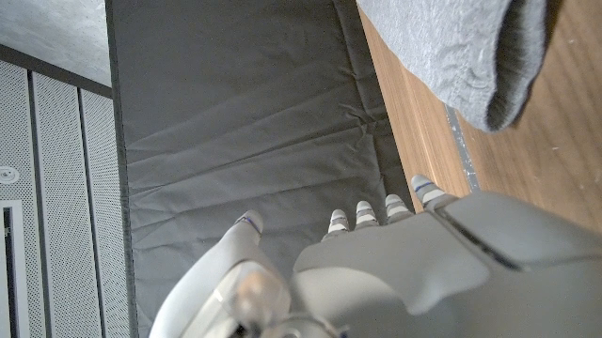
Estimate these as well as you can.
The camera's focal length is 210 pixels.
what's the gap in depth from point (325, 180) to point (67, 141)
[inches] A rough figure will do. 25 inches
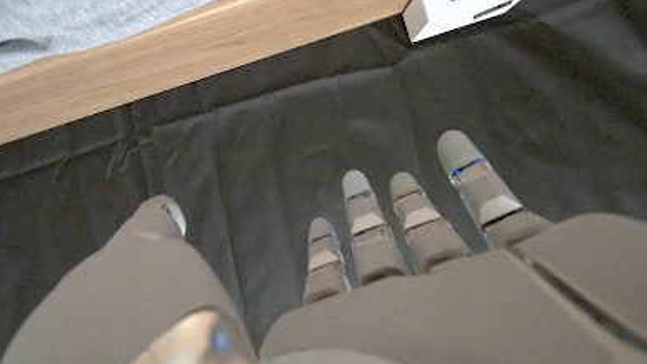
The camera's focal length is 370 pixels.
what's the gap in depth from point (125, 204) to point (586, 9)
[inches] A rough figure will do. 4 inches
